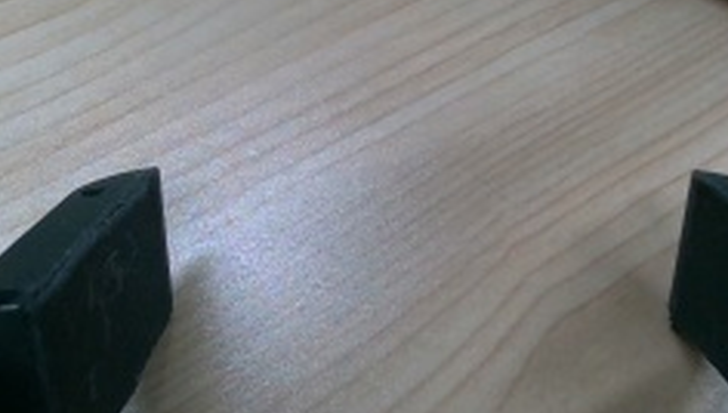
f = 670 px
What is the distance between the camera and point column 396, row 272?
10.4 centimeters
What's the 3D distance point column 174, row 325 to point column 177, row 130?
3.4 centimeters
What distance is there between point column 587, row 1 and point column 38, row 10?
10.6 centimeters
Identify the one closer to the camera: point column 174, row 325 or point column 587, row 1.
Point column 174, row 325
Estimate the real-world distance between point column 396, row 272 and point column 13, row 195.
6.4 centimeters
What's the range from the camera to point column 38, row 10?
12.6 centimeters
